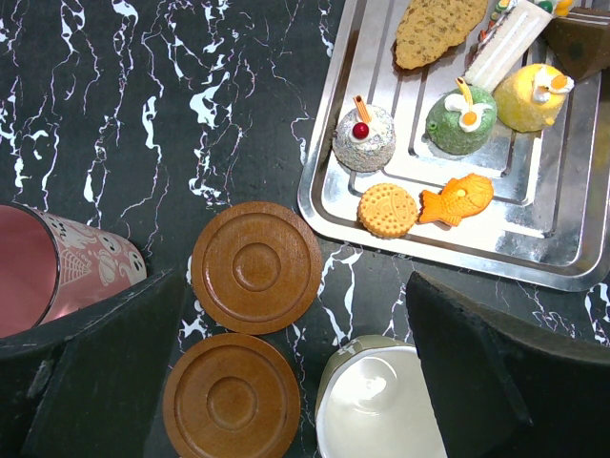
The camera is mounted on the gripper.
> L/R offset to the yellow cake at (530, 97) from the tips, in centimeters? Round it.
19 centimeters right
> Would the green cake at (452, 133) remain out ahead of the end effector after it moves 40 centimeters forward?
no
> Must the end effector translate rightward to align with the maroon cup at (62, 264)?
no
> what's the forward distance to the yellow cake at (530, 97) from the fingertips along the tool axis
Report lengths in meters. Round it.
roughly 0.20 meters
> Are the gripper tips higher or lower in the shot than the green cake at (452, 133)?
lower
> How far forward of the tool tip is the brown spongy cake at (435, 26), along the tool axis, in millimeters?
roughly 267 millimeters
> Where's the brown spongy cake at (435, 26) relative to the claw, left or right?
right
